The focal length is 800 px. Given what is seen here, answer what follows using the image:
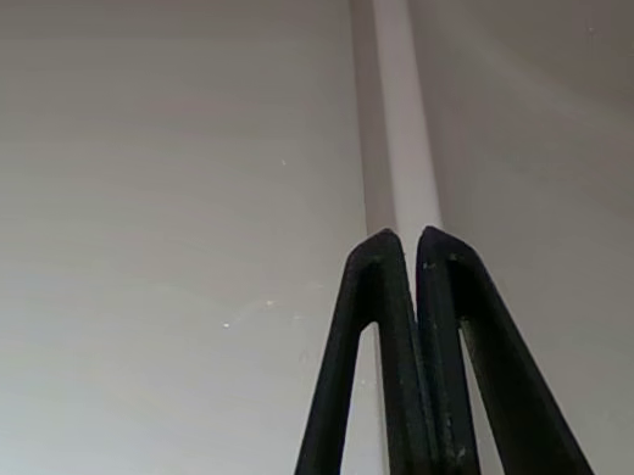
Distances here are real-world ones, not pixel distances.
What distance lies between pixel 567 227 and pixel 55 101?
25.8 centimetres

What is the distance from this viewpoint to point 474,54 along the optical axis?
0.42 meters

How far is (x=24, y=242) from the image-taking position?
0.33 metres

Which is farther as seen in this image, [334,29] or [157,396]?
[334,29]

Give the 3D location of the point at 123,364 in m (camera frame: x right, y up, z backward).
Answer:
(-0.072, -0.048, -0.291)

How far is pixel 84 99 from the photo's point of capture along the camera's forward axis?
0.40 m

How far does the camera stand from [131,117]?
38.6cm

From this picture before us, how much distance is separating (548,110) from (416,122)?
17.2 centimetres

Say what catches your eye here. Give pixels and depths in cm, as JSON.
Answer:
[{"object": "table", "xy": [83, 268], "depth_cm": 32.3}]

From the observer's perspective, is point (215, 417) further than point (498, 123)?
No

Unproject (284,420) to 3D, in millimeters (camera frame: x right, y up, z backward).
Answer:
(-11, -65, -273)

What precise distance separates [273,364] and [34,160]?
0.521 ft

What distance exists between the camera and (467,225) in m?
0.37

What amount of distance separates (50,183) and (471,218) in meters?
0.19

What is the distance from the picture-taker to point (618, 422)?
1.046ft

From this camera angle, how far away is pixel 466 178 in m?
0.39

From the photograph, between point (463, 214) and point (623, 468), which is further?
point (463, 214)

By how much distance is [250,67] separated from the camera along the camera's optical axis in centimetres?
41.1
